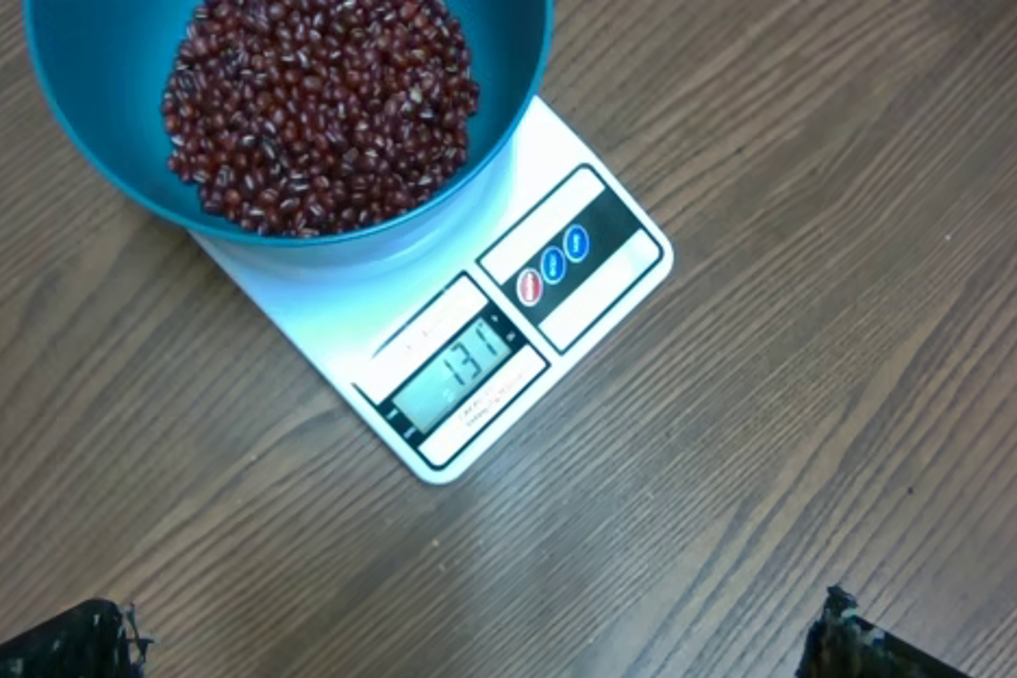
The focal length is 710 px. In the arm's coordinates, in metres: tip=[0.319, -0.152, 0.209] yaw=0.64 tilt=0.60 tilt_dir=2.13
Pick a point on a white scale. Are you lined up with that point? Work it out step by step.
White scale: pixel (442, 314)
Going straight down, the gripper lands at: (445, 538)
Gap right in the picture ≈ -0.004 m
Gap up in the picture ≈ 0.094 m
Picture right, in the arm's axes = (cos(yaw), sin(yaw)) = (cos(0.64), sin(0.64)) = (0.802, 0.597)
Picture up, in the arm's axes = (-sin(yaw), cos(yaw)) = (-0.597, 0.802)
Move = gap right × picture right + gap up × picture up = -0.004 × (0.802, 0.597) + 0.094 × (-0.597, 0.802) = (-0.059, 0.073) m
New position = tip + move = (0.319, -0.152) + (-0.059, 0.073) = (0.260, -0.079) m
Distance to move = √((-0.059)² + 0.073²) = 0.094 m
Lined up (within 0.02 m)? 0.094 ≥ 0.02, so no
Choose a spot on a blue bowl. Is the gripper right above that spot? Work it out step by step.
Blue bowl: pixel (105, 42)
Going straight down, the gripper lands at: (445, 538)
Gap right in the picture ≈ -0.125 m
Gap up in the picture ≈ 0.177 m
Picture right, in the arm's axes = (cos(yaw), sin(yaw)) = (cos(0.64), sin(0.64)) = (0.802, 0.597)
Picture up, in the arm's axes = (-sin(yaw), cos(yaw)) = (-0.597, 0.802)
Move = gap right × picture right + gap up × picture up = -0.125 × (0.802, 0.597) + 0.177 × (-0.597, 0.802) = (-0.206, 0.067) m
New position = tip + move = (0.319, -0.152) + (-0.206, 0.067) = (0.113, -0.085) m
Distance to move = √((-0.206)² + 0.067²) = 0.217 m
Lined up (within 0.02 m)? 0.217 ≥ 0.02, so no
